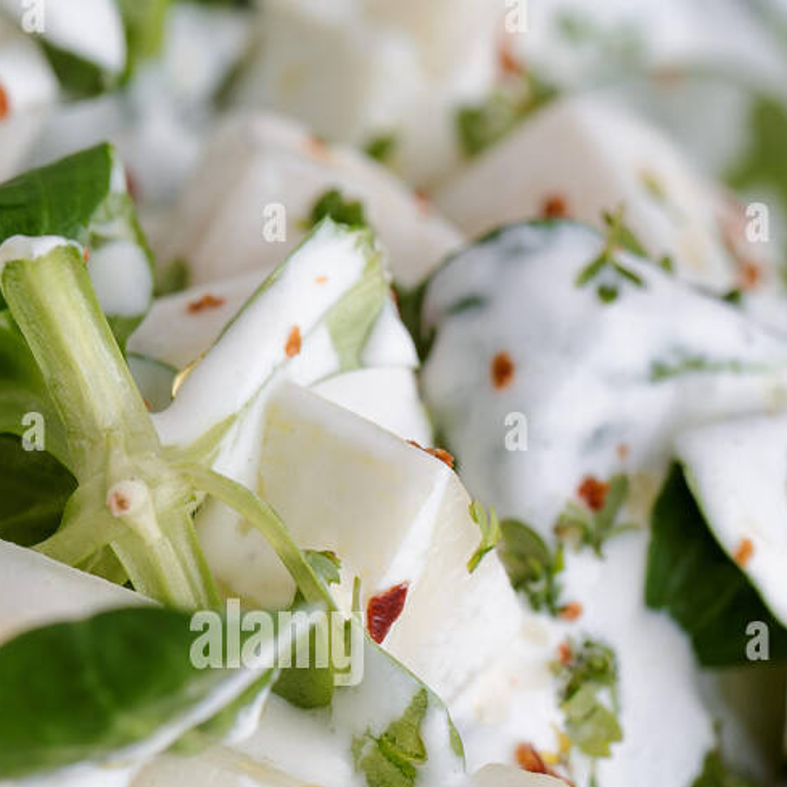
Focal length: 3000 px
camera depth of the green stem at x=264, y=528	15.3 cm
